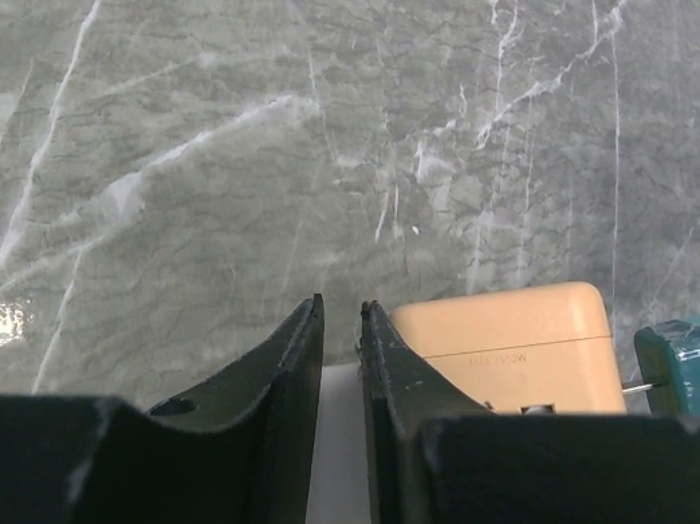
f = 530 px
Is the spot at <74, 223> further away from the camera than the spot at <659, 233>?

No

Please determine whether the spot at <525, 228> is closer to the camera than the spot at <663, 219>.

Yes

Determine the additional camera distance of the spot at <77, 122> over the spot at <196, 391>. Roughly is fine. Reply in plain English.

I'd say 0.09 metres.

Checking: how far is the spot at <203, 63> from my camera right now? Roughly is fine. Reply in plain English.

The depth is 0.20 metres.

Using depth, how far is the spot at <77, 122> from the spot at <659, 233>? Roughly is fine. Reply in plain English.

Roughly 0.34 metres in a straight line.

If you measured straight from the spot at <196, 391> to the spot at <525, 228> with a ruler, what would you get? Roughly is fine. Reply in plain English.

The distance is about 0.23 metres.

